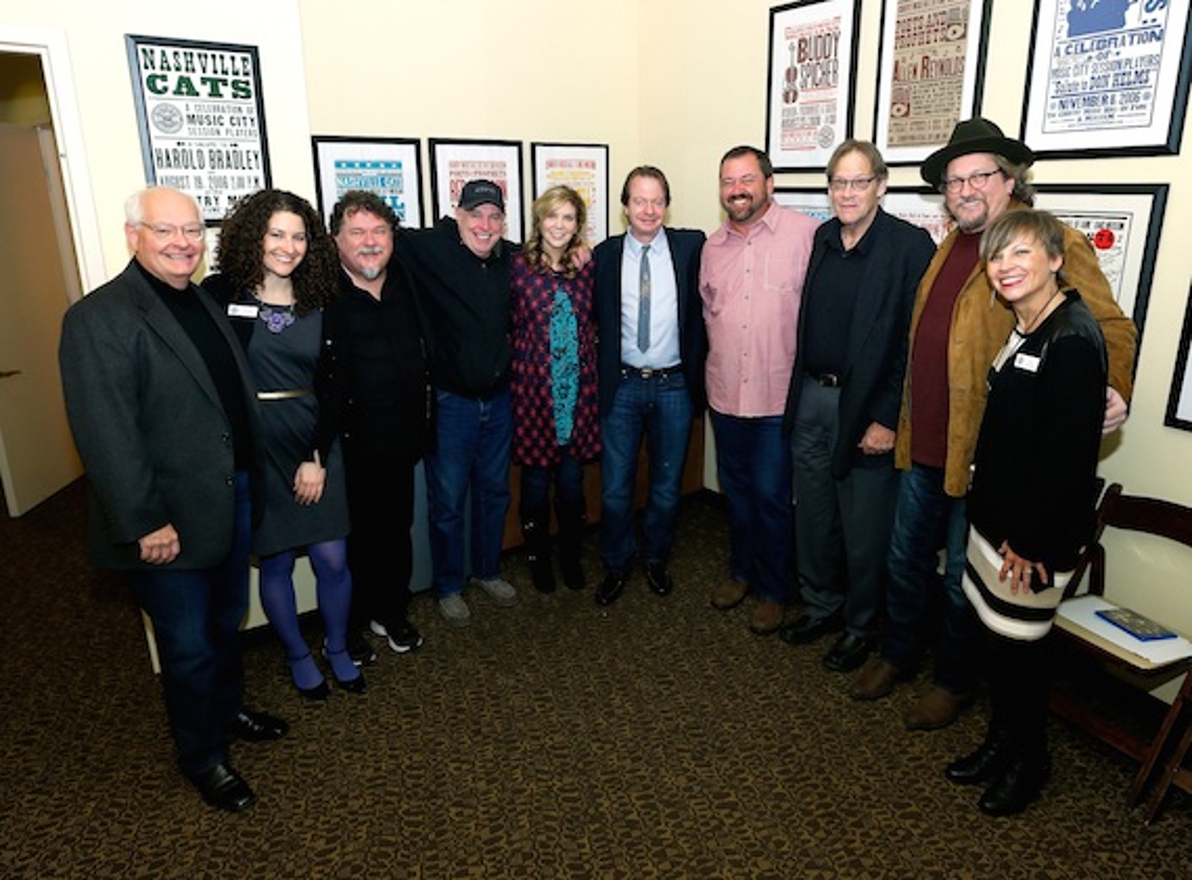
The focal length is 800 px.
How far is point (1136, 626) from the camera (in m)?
2.400
